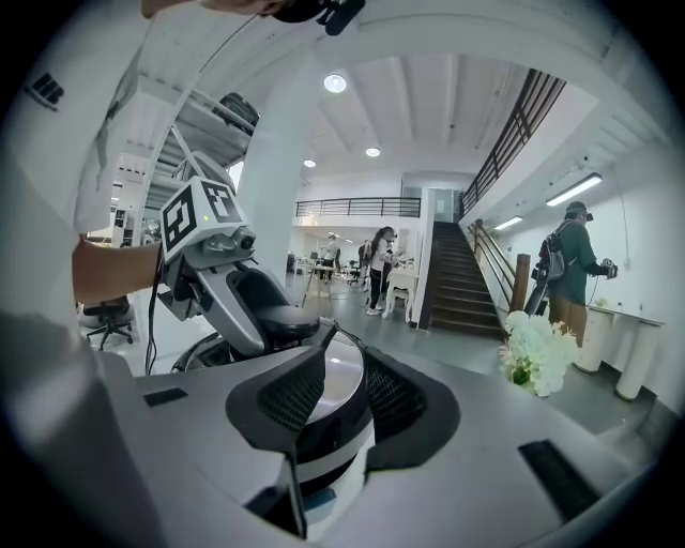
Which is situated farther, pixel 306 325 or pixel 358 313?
pixel 358 313

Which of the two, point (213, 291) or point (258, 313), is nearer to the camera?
point (213, 291)

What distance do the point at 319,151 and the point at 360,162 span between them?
1996 mm

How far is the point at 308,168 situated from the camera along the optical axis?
23.554ft

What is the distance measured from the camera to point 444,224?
5.255 meters

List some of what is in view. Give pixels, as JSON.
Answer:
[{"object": "steel lid", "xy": [337, 385]}]

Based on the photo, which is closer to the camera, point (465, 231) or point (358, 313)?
point (358, 313)

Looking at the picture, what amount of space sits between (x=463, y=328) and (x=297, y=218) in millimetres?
7551

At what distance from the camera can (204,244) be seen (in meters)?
0.127

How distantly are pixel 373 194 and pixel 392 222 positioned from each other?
151.8cm

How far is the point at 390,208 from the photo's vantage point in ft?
20.389

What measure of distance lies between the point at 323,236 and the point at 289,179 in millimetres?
6613

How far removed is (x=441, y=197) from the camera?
18.729 feet

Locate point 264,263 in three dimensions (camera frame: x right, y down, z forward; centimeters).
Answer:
(-40.2, -1.8, 77.0)

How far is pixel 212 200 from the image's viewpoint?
130mm

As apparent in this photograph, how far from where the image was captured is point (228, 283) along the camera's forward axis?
13.9cm

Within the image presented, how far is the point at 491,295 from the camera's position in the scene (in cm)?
238.1

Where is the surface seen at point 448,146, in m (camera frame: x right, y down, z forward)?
(4.216, -4.905, 4.959)
